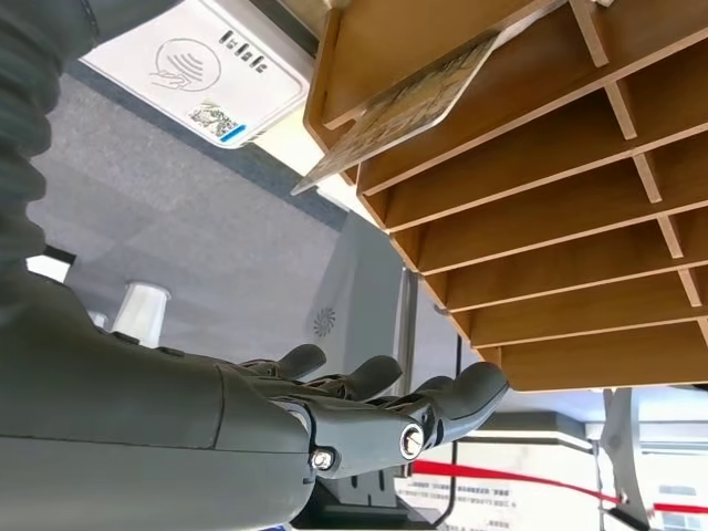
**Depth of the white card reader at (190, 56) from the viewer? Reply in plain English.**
Approximately 8.4 inches.

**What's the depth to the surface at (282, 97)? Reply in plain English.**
The camera is 9.1 inches from the surface at (282, 97).

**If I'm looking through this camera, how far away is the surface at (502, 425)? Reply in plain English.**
Roughly 166.2 inches from the viewpoint.

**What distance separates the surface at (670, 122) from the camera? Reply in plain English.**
The depth is 5.6 inches.

